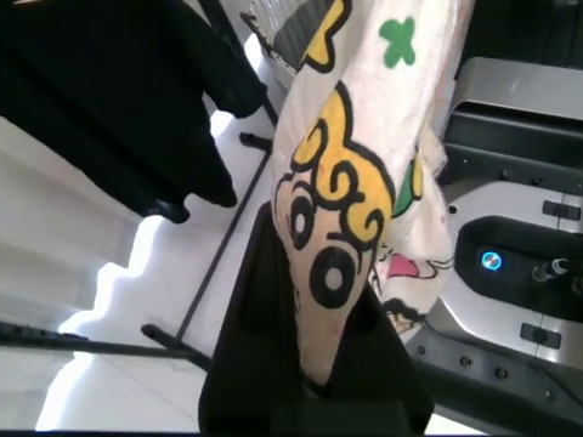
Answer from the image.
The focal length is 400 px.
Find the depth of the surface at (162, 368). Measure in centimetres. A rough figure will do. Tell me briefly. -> The surface at (162, 368) appears at a camera distance of 115 cm.
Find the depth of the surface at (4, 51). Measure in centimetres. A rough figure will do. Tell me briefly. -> The surface at (4, 51) appears at a camera distance of 48 cm.
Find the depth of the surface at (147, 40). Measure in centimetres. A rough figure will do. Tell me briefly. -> The surface at (147, 40) appears at a camera distance of 51 cm.
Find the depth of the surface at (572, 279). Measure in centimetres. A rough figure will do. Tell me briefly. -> The surface at (572, 279) appears at a camera distance of 34 cm.
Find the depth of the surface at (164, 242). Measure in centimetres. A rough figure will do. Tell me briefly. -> The surface at (164, 242) appears at a camera distance of 130 cm.
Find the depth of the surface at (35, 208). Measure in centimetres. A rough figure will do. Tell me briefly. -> The surface at (35, 208) appears at a camera distance of 99 cm.
